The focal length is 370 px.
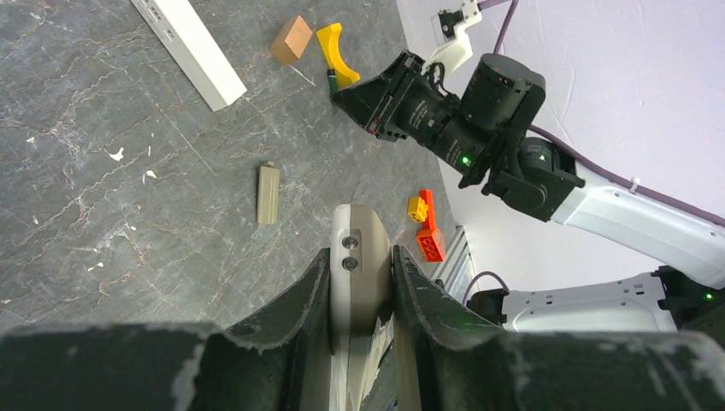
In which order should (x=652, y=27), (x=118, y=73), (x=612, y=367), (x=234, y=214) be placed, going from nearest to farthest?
(x=612, y=367) → (x=118, y=73) → (x=234, y=214) → (x=652, y=27)

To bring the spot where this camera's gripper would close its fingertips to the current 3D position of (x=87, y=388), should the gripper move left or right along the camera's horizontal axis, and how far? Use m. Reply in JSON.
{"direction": "left", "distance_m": 0.022}

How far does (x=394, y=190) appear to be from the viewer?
60.2 centimetres

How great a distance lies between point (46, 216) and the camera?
21.9cm

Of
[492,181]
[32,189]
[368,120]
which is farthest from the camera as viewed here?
[368,120]

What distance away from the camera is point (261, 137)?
1.216 ft

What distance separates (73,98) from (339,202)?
0.288 meters

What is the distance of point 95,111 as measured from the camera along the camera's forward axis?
247 mm

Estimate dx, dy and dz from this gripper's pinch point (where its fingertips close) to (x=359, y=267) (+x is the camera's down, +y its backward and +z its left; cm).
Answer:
(0.1, 3.2, 0.1)

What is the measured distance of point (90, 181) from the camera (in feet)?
0.786

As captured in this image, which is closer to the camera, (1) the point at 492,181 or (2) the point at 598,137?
(1) the point at 492,181

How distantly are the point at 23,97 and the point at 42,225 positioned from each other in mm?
77

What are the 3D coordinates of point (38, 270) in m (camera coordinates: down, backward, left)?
(0.037, -0.213, 0.192)

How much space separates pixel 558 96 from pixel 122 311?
727 mm

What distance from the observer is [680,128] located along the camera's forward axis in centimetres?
61.7

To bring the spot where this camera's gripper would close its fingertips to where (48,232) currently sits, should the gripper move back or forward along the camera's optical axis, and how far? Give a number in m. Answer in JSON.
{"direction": "forward", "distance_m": 0.069}

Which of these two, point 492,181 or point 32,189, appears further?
point 492,181

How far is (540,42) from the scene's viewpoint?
661 mm

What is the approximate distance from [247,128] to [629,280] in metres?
0.488

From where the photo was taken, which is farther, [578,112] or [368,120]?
[578,112]

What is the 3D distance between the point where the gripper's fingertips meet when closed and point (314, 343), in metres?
0.073

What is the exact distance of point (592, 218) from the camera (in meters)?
0.378

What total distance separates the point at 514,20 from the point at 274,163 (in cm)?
55.1

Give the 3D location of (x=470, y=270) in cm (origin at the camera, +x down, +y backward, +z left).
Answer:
(15.2, -88.5, -24.5)

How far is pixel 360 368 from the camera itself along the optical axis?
0.121 meters

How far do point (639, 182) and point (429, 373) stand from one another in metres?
0.790

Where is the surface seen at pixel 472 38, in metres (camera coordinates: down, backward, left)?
(-0.322, -0.704, -0.199)
